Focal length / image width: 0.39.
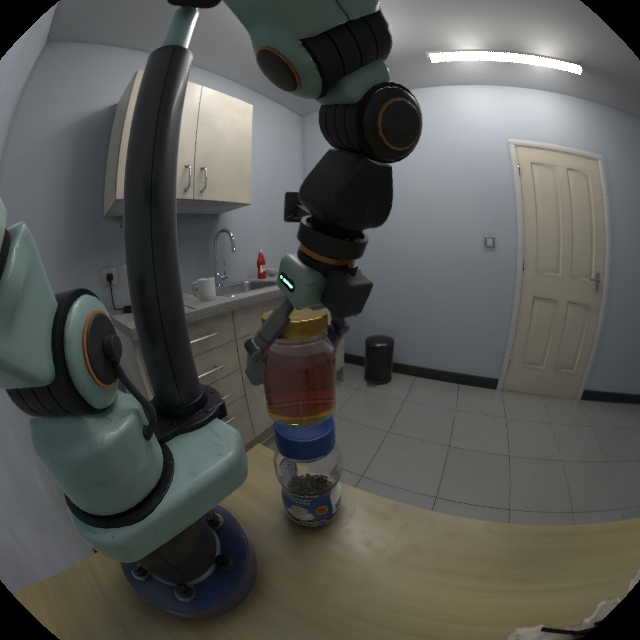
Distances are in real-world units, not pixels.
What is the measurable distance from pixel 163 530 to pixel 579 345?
2470 millimetres

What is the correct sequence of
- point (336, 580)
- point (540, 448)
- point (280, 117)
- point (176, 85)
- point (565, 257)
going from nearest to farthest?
point (176, 85)
point (336, 580)
point (540, 448)
point (565, 257)
point (280, 117)

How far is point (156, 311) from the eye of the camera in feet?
0.578

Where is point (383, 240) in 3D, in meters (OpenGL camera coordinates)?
(0.530, 0.664, -1.958)

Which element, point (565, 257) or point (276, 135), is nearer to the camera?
point (565, 257)

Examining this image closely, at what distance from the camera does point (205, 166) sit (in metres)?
1.009

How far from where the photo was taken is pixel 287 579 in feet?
0.563

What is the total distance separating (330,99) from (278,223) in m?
2.077

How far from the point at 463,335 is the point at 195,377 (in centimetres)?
202.7

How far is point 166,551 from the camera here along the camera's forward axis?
0.362 ft

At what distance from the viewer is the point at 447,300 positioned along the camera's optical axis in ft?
5.893

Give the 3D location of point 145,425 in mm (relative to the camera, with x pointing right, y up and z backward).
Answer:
(-122, -74, -133)

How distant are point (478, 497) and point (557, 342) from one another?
4.611ft

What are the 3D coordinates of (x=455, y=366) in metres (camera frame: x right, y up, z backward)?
(1.152, -0.395, -1.874)

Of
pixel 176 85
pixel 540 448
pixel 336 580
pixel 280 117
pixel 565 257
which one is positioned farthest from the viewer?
pixel 280 117

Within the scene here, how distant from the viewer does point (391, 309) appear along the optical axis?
207.8cm

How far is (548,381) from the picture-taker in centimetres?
141.3

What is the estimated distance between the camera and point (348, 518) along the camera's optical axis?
26.2cm

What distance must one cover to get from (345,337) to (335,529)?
216.7 cm

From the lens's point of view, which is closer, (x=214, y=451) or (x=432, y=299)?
(x=214, y=451)

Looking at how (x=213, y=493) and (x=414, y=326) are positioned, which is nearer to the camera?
(x=213, y=493)

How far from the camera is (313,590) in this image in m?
0.158

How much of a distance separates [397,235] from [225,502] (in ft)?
6.633
